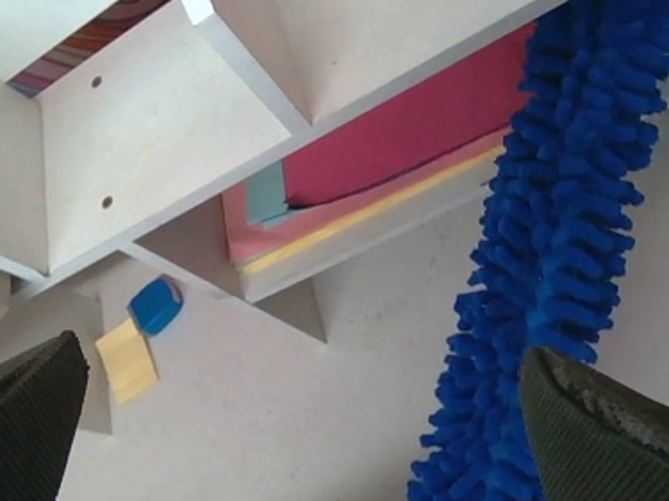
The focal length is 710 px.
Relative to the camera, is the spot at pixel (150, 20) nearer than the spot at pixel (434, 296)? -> yes
